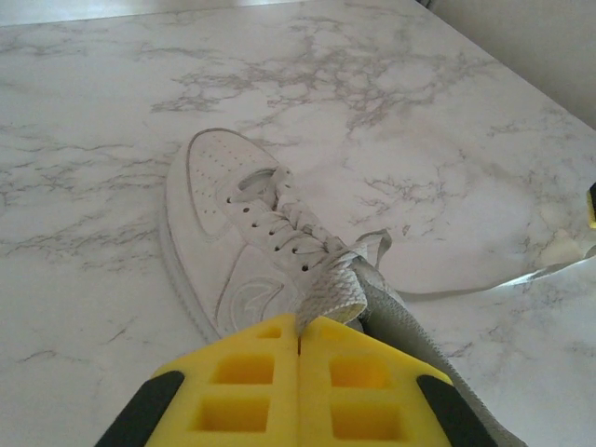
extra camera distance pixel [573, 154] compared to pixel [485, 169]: 0.06 m
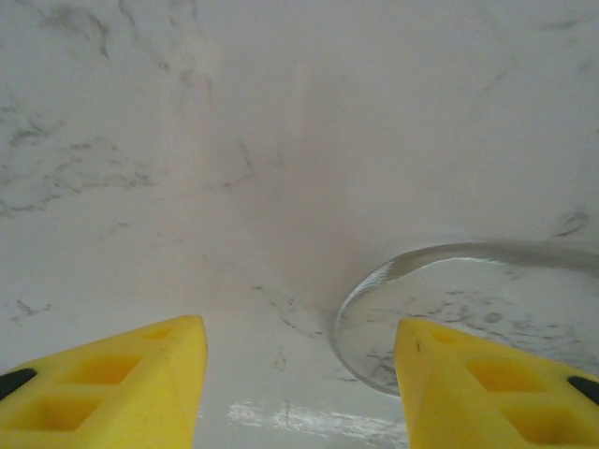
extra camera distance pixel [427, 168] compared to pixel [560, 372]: 0.06 m
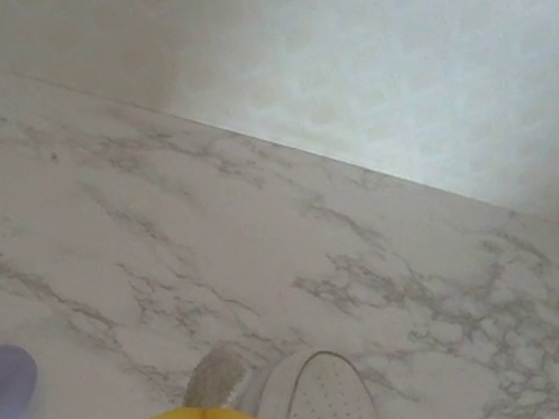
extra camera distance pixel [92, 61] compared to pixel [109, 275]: 0.08 m
